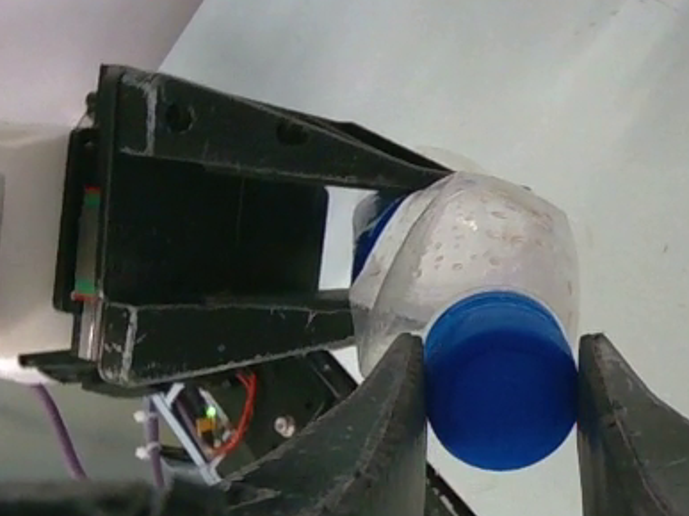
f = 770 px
- Which is farther out, the blue cap @ (499, 397) or the spot at pixel (403, 260)?
- The spot at pixel (403, 260) sits farther back.
- How much distance lies between the blue cap @ (499, 397) and the spot at pixel (570, 20), point to point?
- approx 40.4cm
- Tell me how far it is between the spot at pixel (403, 260) and the spot at pixel (456, 111).
- Estimated: 33.3cm.
- Give the depth of the spot at pixel (289, 244) relative to the camera.
- Depth: 27.3cm.
